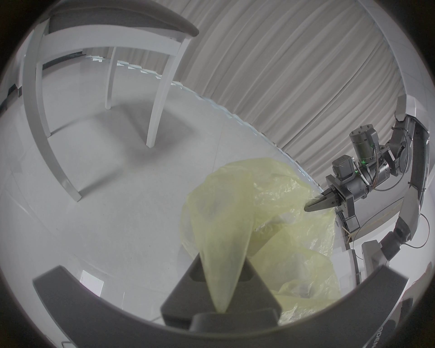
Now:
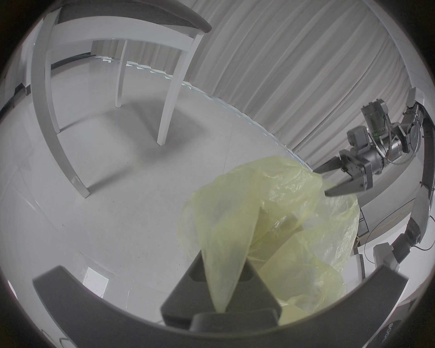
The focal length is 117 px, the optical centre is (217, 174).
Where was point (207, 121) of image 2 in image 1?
[197, 122]
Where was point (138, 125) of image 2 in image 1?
[128, 127]
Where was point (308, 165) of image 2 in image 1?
[298, 163]
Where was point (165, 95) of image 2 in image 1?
[155, 96]
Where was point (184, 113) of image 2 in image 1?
[174, 114]
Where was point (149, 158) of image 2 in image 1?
[138, 160]
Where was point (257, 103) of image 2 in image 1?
[247, 103]
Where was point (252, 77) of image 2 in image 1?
[243, 77]
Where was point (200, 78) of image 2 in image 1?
[191, 78]
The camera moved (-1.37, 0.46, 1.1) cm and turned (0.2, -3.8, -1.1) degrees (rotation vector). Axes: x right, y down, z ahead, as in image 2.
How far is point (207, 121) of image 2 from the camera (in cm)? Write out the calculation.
Same point in image 1: (197, 122)
Lens distortion: small
With the camera's turn undone = (197, 122) rotated by (-0.2, 3.8, 1.1) degrees = (206, 123)
Shift in y = 123 − 121 = 2 px, too small to triangulate
Depth by eye ≈ 76.9 cm
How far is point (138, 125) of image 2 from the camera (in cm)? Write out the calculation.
Same point in image 1: (128, 127)
Lens distortion: too large to triangulate
Depth by eye ≈ 45.4 cm
